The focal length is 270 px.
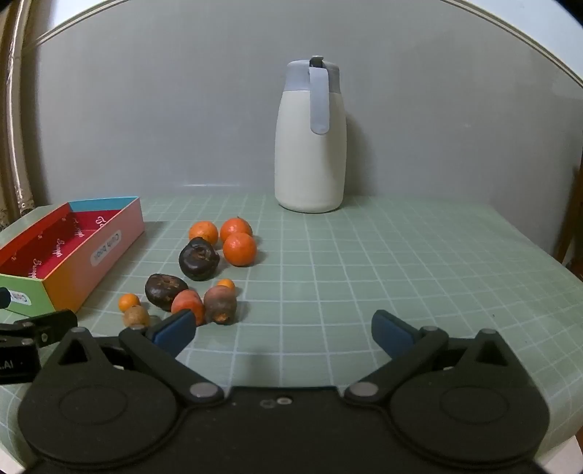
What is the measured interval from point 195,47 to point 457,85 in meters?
0.589

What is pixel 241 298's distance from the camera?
0.266 meters

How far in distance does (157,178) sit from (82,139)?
0.263 m

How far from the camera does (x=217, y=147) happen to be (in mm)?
545

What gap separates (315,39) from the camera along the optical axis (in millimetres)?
430

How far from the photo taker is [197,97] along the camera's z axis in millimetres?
494

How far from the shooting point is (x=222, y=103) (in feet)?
1.642

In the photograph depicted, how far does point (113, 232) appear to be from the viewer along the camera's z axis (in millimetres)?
305

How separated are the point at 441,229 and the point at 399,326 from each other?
39.8 cm

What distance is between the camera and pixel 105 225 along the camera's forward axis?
282 mm

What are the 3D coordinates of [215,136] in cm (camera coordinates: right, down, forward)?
(-14.8, -23.9, 53.5)

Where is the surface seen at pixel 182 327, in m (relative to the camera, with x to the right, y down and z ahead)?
(-0.045, 0.035, 0.111)

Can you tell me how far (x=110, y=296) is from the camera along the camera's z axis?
25.4 cm

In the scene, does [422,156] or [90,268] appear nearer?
[90,268]

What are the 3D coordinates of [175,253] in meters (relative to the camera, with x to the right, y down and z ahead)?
(-0.144, 0.007, 0.340)

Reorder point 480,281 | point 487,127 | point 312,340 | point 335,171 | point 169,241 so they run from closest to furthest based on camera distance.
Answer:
point 312,340, point 480,281, point 169,241, point 335,171, point 487,127

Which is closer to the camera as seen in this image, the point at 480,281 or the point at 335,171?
the point at 480,281

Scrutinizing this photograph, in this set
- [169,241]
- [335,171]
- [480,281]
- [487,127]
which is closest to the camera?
[480,281]

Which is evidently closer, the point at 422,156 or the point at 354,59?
the point at 354,59

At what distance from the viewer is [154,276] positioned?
246 mm

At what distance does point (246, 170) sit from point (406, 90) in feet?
1.298

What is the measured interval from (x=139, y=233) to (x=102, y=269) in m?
0.114

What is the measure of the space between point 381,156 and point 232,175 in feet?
1.075
